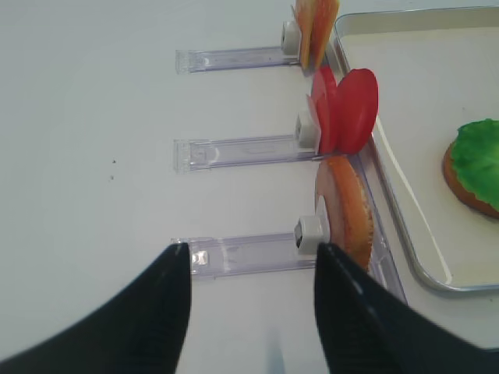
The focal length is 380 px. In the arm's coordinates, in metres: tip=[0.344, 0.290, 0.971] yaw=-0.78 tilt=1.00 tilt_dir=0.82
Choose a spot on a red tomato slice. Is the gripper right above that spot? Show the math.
Red tomato slice: at (357, 89)
Going straight down, the gripper lands at: (264, 367)
Offset right in the image ≈ 0.091 m
Offset up in the image ≈ 0.208 m
Image right, in the arm's axes = (cos(yaw), sin(yaw)) = (cos(-0.78), sin(-0.78)) = (0.711, -0.703)
Image up, in the arm's axes = (-sin(yaw), cos(yaw)) = (0.703, 0.711)
Move = offset right × image right + offset up × image up = 0.091 × (0.711, -0.703) + 0.208 × (0.703, 0.711) = (0.211, 0.084) m
Goal = tip + move = (0.344, 0.290) + (0.211, 0.084) = (0.555, 0.374) m
Length of the move = √(0.211² + 0.084²) = 0.227 m
Lined up (within 0.02 m)? 0.227 ≥ 0.02, so no
